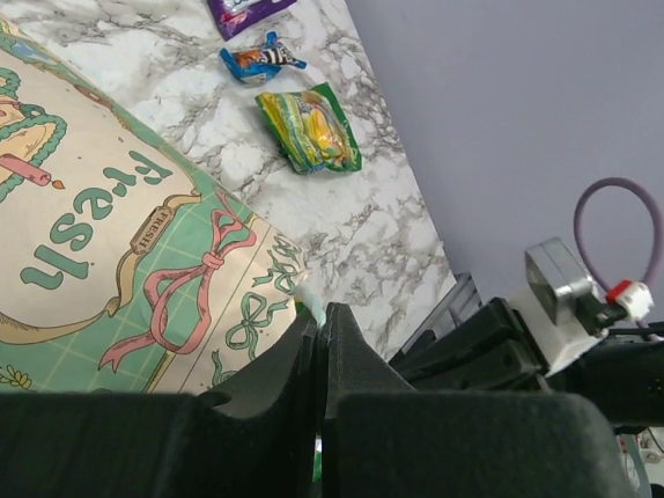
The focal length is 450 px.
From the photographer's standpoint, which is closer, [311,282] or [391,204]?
[311,282]

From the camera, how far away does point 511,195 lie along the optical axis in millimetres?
787

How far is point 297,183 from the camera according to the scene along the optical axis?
1.950ft

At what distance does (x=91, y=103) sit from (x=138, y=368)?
0.142 metres

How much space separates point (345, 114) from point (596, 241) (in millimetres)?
466

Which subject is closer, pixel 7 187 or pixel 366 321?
pixel 7 187

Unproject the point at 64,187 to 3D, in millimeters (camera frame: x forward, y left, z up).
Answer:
(194, 113, 26)

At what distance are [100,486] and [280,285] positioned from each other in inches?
7.31

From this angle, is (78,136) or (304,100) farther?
(304,100)

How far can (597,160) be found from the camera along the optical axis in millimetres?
694

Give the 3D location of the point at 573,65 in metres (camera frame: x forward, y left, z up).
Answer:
(0.667, -0.362, 0.275)

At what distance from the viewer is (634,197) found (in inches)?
27.00

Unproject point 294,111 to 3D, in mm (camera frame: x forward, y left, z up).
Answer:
(553, 45, 166)

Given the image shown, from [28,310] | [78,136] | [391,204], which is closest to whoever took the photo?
[28,310]

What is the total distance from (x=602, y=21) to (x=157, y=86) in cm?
60.4

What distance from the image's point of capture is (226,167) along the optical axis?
513mm

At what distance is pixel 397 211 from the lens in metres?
0.764

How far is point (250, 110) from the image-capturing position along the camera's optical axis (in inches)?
22.12

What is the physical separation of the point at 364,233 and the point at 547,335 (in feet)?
1.367

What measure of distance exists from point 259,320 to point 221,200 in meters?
0.066

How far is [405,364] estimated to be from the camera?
311 millimetres

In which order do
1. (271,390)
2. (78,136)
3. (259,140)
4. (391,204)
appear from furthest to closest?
(391,204) > (259,140) > (78,136) > (271,390)

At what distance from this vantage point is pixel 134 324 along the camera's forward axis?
18.9 centimetres
